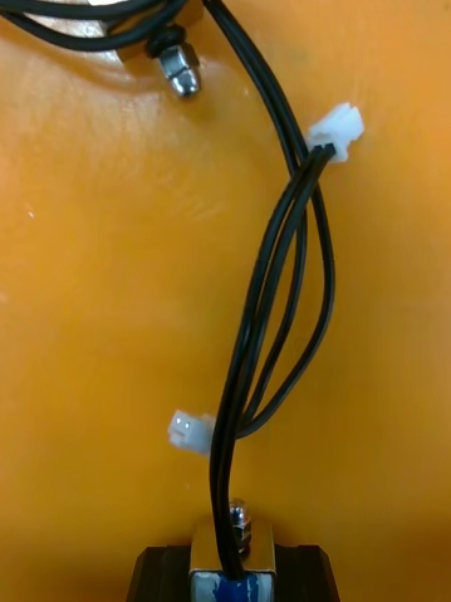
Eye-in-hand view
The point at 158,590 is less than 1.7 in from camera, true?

No.

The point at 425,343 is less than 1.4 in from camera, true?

No.

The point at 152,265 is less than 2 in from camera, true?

No.

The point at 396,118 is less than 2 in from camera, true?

No.

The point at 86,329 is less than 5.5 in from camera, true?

Yes.

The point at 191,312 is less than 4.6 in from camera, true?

Yes.

